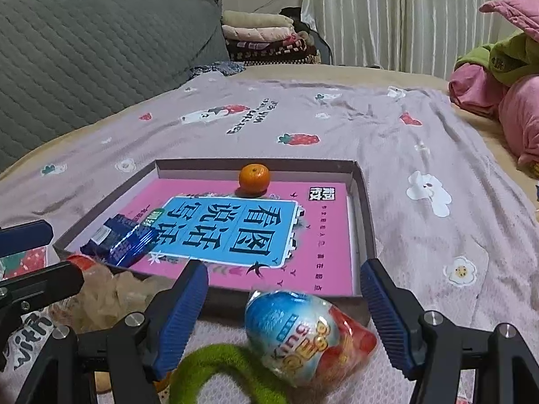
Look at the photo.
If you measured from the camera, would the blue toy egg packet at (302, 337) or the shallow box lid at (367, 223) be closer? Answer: The blue toy egg packet
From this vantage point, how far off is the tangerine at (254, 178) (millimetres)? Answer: Approximately 326 mm
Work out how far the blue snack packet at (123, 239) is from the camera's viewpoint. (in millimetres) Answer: Approximately 218 mm
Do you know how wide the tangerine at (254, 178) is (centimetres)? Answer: Approximately 3.8 cm
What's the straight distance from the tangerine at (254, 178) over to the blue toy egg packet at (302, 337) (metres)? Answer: Approximately 0.228 m
